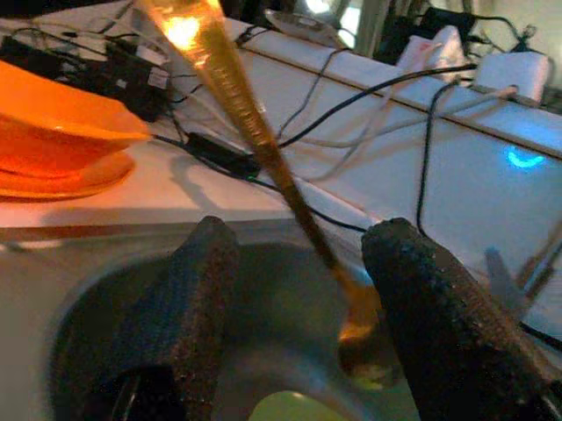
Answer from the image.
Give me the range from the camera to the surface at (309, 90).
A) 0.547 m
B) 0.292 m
A
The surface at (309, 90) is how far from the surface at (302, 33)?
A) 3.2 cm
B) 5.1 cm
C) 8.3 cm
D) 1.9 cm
C
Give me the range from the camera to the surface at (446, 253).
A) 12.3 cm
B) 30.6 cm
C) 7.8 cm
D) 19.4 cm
C
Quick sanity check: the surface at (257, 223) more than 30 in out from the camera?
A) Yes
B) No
B
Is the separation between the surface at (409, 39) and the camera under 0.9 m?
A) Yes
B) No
A
